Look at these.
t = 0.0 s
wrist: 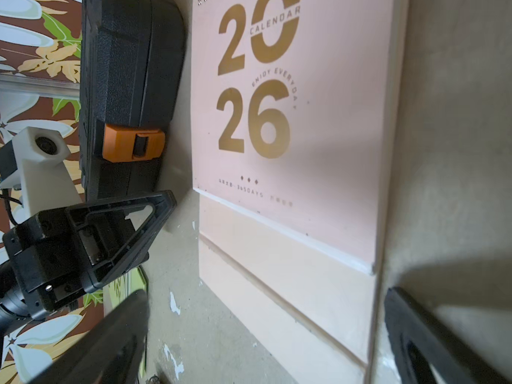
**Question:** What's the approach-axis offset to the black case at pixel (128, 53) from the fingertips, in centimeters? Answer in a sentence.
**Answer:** That'd be 15.5 cm.

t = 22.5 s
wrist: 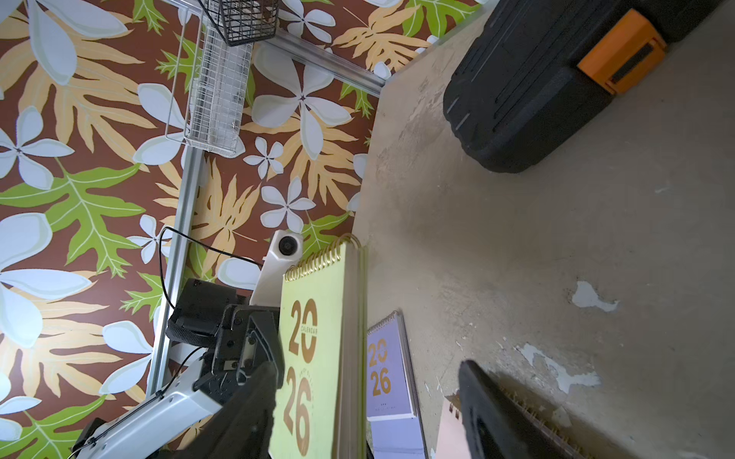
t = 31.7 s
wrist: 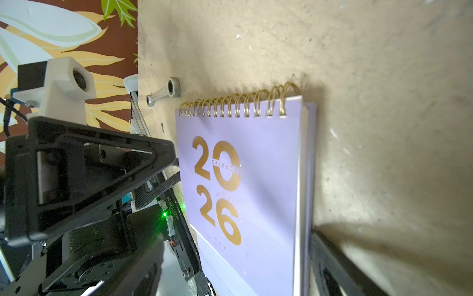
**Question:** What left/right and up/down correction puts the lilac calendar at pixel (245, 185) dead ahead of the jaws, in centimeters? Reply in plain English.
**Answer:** 0.6 cm to the right and 1.6 cm up in the end effector's frame.

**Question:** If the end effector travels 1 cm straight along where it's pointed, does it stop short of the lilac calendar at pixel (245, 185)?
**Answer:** Yes.

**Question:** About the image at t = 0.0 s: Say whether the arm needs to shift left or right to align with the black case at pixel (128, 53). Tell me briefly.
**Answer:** Left, as far as I can tell.

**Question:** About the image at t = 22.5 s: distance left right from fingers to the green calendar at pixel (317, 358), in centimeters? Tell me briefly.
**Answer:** Probably 2.7 cm to the left.

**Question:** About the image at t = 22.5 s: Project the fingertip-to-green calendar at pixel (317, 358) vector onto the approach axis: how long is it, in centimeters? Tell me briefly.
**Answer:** Close to 3.4 cm.

